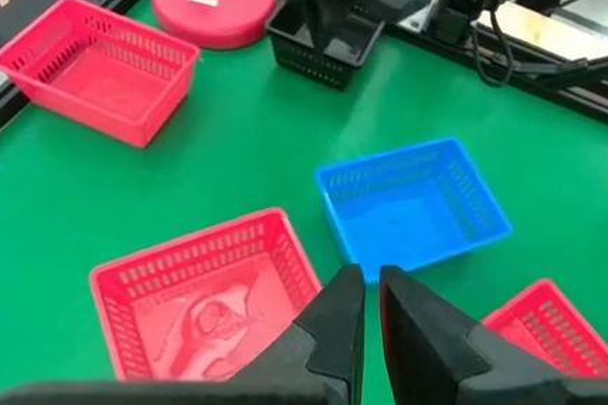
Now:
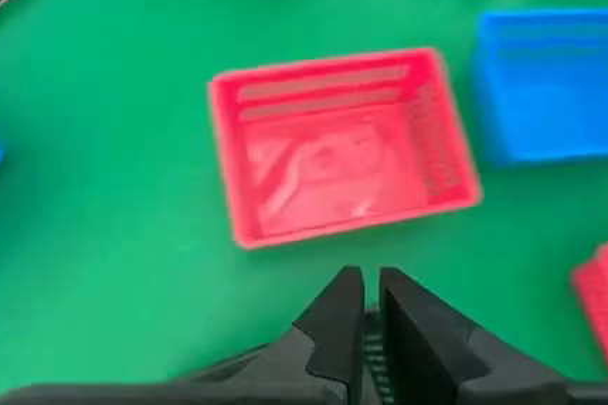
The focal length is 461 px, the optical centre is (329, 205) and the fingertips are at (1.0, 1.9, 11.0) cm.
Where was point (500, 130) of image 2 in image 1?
[350, 256]
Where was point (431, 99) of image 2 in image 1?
[286, 247]
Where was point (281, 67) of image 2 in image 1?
[152, 249]
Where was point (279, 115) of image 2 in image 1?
[160, 286]
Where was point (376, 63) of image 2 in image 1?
[234, 228]
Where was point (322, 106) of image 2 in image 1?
[197, 271]
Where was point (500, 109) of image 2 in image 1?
[348, 239]
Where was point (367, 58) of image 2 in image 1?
[225, 226]
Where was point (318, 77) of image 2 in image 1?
[186, 249]
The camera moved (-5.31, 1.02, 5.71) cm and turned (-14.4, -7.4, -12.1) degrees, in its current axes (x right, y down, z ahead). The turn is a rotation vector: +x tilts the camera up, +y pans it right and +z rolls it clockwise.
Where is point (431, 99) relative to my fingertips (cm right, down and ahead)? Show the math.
Match in image 1: (286, 247)
Lens distortion: small
With the camera's turn undone = (286, 247) rotated by (14.4, 7.4, 12.1) degrees = (350, 127)
Disparity in x = 350 − 431 = -81 px
Pixels from centre = 350 − 329 = 21 px
Depth = (focal length × move right − pixels from centre × move ahead) / disparity = (461 × (-5.31) − 21 × 5.71) / (-81) = (-2447.91 − 119.91) / (-81) = -2567.82 / (-81) = 31.7 cm
Right of the camera = (x − centre x) × depth / focal length = (431 − 329) × 31.7 / 461 = 7.0 cm
Down from the camera = (y − centre y) × depth / focal length = (99 − 205) × 31.7 / 461 = -7.3 cm
Offset = (right, down, depth) − fingertips = (7.0, -7.3, 31.7) − (1.0, 1.9, 11.0) = (6.0, -9.2, 20.7) cm
Would closing now pinch that exact spot? no
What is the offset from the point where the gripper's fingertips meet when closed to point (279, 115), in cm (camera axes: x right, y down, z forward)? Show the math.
Match in image 1: (160, 286)
Lens distortion: small
With the camera's turn undone = (160, 286) rotated by (14.4, 7.4, 12.1) degrees = (225, 140)
Disparity in x = 225 − 279 = -54 px
Pixels from centre = 225 − 329 = -104 px
Depth = (focal length × move right − pixels from centre × move ahead) / disparity = (461 × (-5.31) − (-104) × 5.71) / (-54) = (-2447.91 − (-593.84)) / (-54) = -1854.07 / (-54) = 34.3 cm
Right of the camera = (x − centre x) × depth / focal length = (279 − 329) × 34.3 / 461 = -3.7 cm
Down from the camera = (y − centre y) × depth / focal length = (115 − 205) × 34.3 / 461 = -6.7 cm
Offset = (right, down, depth) − fingertips = (-3.7, -6.7, 34.3) − (1.0, 1.9, 11.0) = (-4.7, -8.6, 23.3) cm
Would closing now pinch that exact spot? no
